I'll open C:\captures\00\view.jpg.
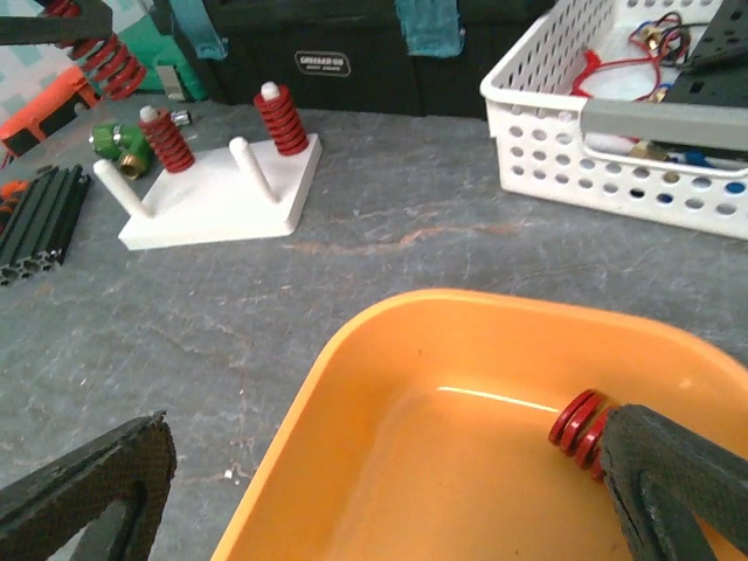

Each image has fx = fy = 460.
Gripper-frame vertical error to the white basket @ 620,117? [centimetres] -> up by 4.4
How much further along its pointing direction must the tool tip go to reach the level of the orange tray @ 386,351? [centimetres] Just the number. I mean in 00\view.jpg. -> 10.1
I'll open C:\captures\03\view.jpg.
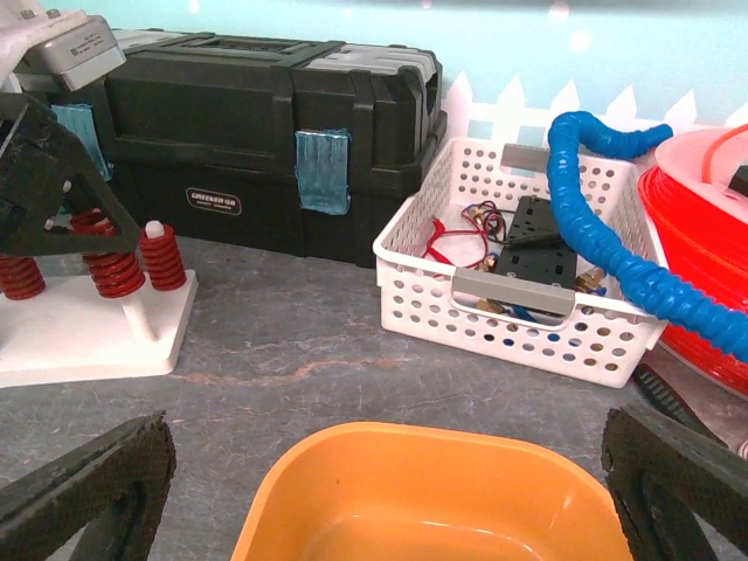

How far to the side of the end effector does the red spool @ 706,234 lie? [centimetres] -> right by 23.7
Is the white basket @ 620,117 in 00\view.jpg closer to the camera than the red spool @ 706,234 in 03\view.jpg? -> Yes
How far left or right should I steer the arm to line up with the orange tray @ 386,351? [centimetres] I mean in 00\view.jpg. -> right by 0.4
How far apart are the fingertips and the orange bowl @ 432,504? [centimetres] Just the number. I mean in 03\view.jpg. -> 17.3
